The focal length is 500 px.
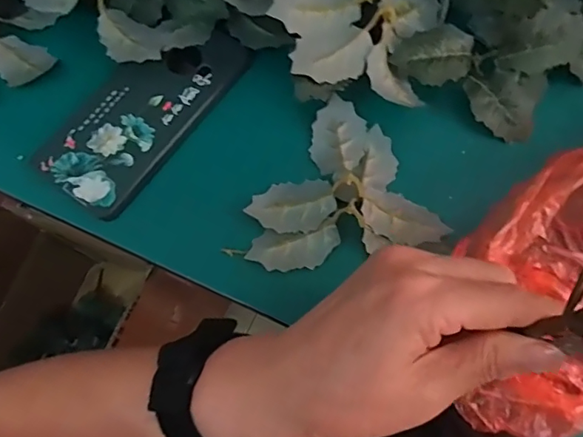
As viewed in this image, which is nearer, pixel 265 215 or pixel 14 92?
pixel 265 215

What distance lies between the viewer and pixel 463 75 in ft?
1.095

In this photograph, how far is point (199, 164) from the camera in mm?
391

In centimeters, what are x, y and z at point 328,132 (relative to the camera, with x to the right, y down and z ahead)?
(2.7, -6.1, 35.5)

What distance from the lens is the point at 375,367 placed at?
7.46 inches

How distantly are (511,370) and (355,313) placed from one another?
2.57 inches

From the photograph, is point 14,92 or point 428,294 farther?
point 14,92

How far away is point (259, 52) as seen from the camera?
38.2 cm

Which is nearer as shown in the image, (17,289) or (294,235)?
(294,235)

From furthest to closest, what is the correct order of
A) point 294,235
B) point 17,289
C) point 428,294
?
point 17,289 → point 294,235 → point 428,294

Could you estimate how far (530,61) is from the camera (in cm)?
33.3

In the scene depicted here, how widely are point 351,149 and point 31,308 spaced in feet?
3.037

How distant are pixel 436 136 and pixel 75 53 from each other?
0.283 m

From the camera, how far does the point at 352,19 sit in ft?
1.094

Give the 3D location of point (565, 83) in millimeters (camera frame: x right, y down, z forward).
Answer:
(197, -97, 345)

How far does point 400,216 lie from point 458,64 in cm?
11.3

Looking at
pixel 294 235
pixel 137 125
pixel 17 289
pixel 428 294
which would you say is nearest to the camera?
pixel 428 294

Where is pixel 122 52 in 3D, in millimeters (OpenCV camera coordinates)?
(-122, -120, 373)

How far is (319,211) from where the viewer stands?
0.331m

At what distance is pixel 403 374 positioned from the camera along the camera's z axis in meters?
0.191

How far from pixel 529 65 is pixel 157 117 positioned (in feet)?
0.871

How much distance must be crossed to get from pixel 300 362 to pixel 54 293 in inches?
39.31

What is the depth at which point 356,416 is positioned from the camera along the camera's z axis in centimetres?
19.6
